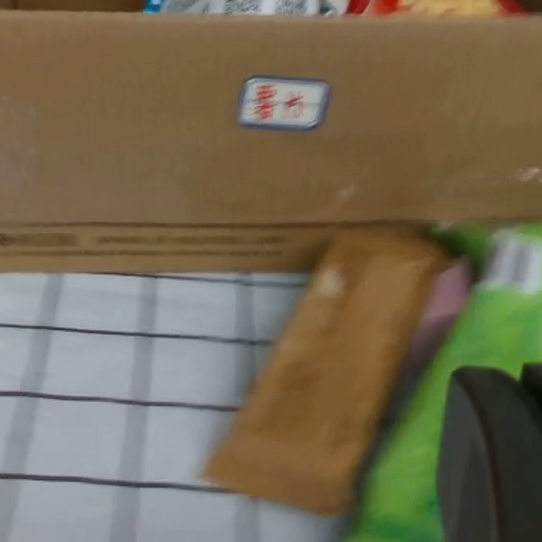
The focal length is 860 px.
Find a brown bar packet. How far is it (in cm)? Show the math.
Pixel: (296, 445)
Edge pixels: (278, 345), (390, 390)
Span in the image = √((390 - 278)² + (390 - 345)²) = 121 px
True span ≈ 5.1 cm
Depth = focal length × true span / span in the image = 860 × 5.1 / 121 = 36.2 cm
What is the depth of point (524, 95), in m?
0.373
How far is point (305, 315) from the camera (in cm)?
38.7
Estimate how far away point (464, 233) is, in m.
0.408
